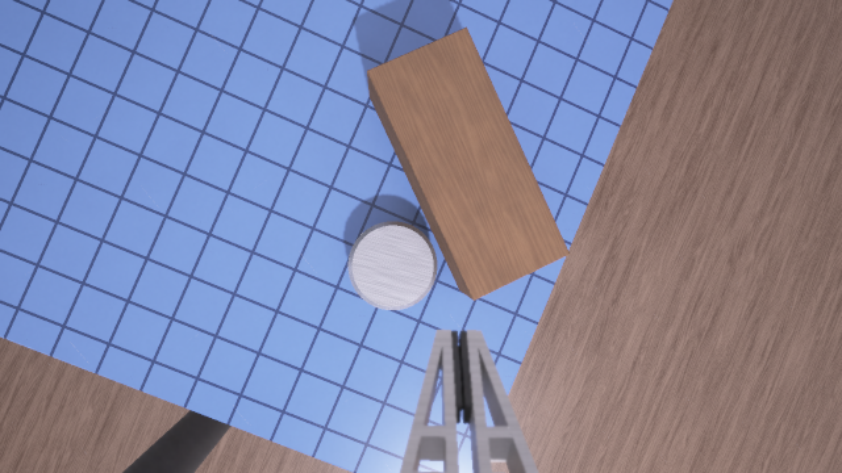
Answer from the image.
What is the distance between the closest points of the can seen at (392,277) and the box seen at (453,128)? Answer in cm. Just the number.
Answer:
0.8
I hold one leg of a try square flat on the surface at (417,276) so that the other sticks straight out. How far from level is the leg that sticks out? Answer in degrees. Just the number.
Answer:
90
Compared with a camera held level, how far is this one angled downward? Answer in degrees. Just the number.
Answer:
85
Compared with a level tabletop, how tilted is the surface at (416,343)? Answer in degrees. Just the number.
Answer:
0
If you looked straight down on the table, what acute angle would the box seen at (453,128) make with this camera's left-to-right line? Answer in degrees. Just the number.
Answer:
65
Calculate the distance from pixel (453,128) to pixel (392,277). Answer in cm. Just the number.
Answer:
14.8
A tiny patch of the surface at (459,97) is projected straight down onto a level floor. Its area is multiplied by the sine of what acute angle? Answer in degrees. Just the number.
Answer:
90
